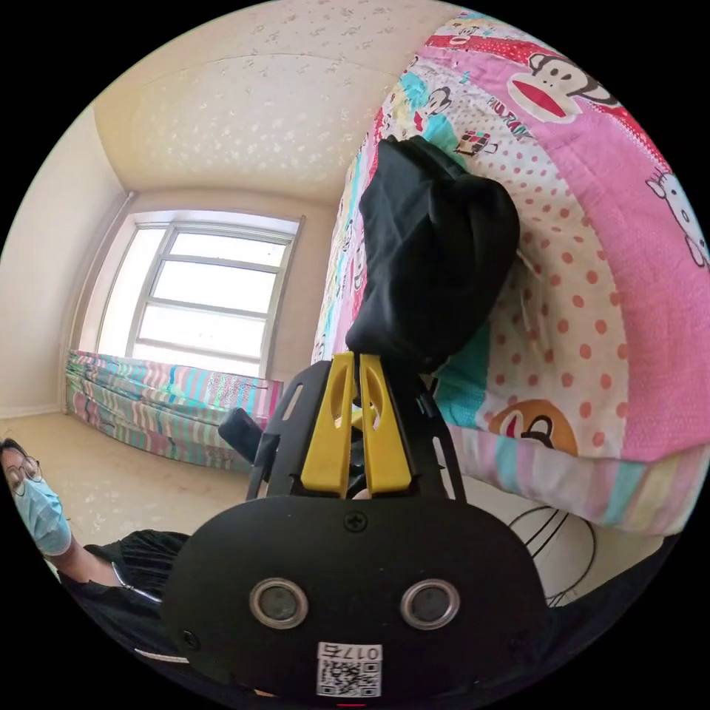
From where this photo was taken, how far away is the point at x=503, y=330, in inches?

4.9 inches

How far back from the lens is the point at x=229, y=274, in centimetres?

142.3 centimetres

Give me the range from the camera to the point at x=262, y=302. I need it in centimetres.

150.9 centimetres

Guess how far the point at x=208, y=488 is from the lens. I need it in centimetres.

86.9 centimetres

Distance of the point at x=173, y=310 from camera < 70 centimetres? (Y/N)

N

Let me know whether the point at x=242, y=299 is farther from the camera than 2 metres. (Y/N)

N

